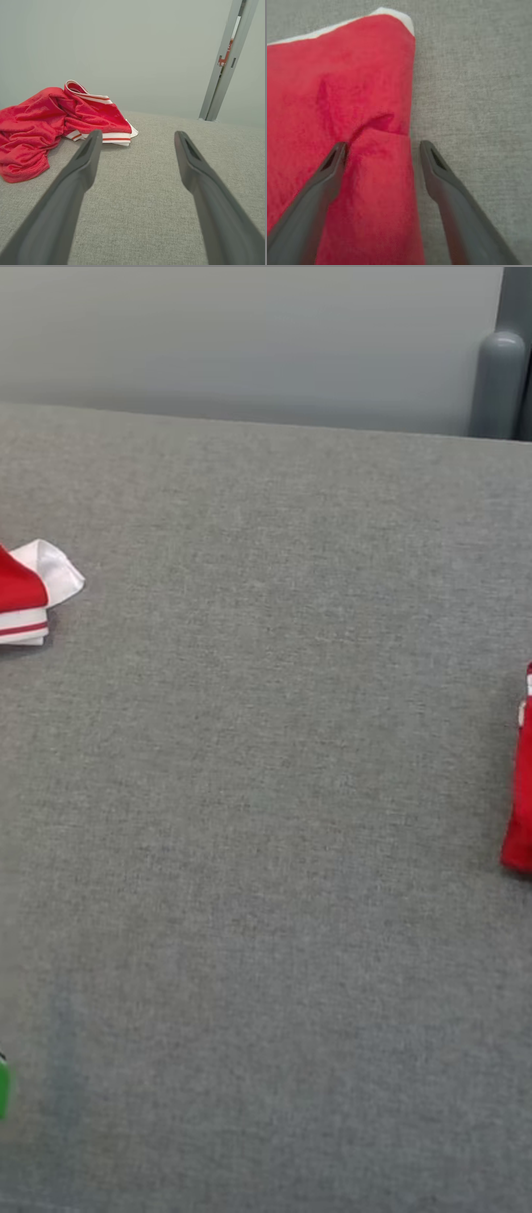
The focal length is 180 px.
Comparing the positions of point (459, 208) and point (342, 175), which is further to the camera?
point (342, 175)

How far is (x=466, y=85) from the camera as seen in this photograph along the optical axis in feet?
0.381

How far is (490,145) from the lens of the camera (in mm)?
106

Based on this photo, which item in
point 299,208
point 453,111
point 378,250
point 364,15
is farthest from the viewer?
point 364,15

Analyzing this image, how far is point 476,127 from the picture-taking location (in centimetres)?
10.9

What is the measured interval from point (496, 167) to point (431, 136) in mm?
37

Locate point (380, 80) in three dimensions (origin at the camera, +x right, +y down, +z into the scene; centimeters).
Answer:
(-1.0, -2.9, 10.0)

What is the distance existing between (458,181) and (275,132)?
0.367ft

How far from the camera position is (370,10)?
0.473 feet

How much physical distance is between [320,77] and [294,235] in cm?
8.7

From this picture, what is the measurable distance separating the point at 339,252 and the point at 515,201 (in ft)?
0.309

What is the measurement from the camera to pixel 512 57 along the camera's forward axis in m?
0.118

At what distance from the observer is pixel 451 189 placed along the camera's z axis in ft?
0.257

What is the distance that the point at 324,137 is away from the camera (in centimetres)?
10.8

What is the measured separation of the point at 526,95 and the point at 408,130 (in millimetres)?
70

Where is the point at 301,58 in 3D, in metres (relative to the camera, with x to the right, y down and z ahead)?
(-0.066, -0.050, 0.116)

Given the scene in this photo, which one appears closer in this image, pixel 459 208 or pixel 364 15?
pixel 459 208

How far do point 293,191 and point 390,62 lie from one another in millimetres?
96

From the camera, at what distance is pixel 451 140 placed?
109mm

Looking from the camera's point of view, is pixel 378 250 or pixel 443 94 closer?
pixel 378 250

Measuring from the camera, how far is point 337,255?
0.093m

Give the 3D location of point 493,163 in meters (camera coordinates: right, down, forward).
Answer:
(0.050, 0.017, 0.104)

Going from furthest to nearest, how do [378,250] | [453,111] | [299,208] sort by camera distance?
[453,111] > [378,250] > [299,208]
